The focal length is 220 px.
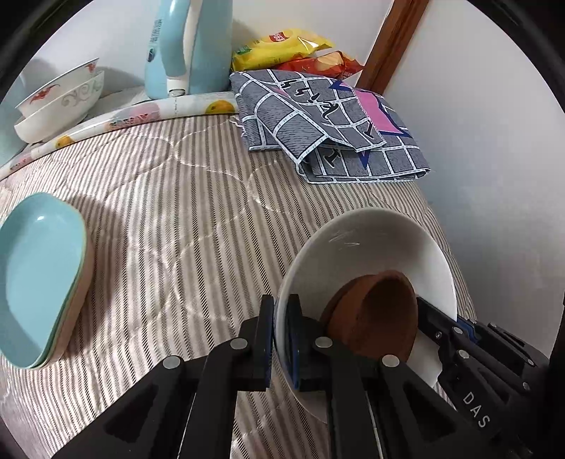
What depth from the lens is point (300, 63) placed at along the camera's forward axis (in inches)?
10.25

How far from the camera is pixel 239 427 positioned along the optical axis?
0.355ft

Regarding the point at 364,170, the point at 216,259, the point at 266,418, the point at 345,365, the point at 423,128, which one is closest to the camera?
the point at 345,365

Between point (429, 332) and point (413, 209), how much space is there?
206mm

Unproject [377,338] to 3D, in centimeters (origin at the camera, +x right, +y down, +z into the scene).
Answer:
(6.2, 5.9, 11.7)

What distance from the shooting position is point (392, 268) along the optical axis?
14.0 cm

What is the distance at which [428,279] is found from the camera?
12.6 cm

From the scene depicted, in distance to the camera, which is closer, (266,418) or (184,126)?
(266,418)

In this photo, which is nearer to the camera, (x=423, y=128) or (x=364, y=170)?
(x=364, y=170)

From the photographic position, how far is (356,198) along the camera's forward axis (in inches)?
9.21

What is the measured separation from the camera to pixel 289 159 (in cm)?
24.1

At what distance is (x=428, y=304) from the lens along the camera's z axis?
0.388ft

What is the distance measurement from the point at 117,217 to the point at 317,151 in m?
0.219

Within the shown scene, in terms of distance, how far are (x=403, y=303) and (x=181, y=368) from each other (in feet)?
0.411

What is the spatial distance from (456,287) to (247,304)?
0.268m

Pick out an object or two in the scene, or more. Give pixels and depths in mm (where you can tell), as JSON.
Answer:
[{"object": "white bowl", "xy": [370, 248], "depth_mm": 134}, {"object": "striped quilt", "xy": [184, 219], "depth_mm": 173}, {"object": "folded grey checked cloth", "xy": [328, 127]}]

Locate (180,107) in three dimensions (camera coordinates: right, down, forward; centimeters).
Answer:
(-12.9, -18.1, 22.2)

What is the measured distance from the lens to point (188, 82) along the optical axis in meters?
0.222
